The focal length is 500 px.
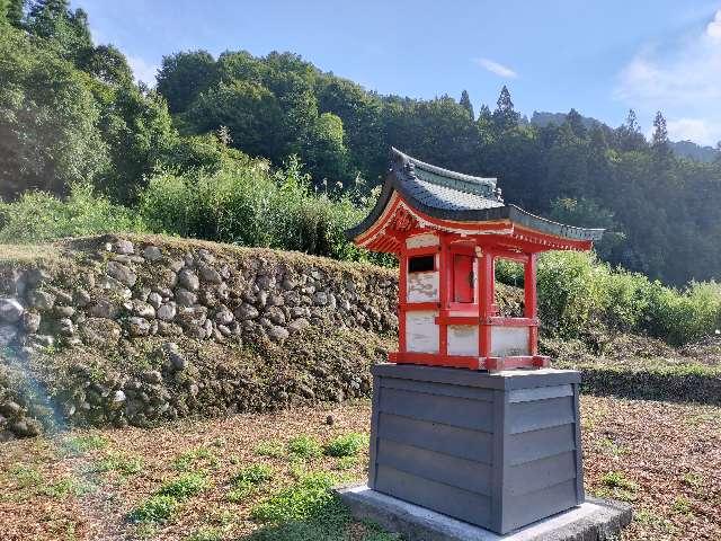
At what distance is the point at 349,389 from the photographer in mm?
9414

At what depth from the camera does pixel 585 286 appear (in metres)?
15.4

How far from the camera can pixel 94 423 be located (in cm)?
676

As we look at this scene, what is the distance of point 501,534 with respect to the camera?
150 inches

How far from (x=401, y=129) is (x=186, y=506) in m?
40.8

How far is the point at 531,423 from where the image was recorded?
162 inches

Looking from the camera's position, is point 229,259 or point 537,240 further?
point 229,259

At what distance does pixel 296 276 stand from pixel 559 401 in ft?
21.4

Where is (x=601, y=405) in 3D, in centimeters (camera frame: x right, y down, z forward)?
(459, 257, 955)

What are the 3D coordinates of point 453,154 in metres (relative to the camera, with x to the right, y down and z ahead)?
(7.67, -9.54, 41.31)

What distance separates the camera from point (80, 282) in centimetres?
752

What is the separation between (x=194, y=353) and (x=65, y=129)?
1853 cm

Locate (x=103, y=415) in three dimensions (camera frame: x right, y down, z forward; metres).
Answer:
(-3.53, 1.98, 6.85)

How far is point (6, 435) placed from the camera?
6.05m

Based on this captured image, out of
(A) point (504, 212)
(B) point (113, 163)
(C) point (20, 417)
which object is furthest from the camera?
(B) point (113, 163)

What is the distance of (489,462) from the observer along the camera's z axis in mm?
3900

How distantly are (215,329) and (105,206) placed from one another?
5.95 metres

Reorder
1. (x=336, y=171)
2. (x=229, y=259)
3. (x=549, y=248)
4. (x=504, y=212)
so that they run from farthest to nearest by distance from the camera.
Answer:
(x=336, y=171) > (x=229, y=259) > (x=549, y=248) > (x=504, y=212)

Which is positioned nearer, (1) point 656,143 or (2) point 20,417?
(2) point 20,417

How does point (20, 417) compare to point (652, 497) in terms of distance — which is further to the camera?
point (20, 417)

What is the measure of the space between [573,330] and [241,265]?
33.7ft

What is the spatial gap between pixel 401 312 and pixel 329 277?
591 centimetres

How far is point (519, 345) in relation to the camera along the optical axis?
4.57m
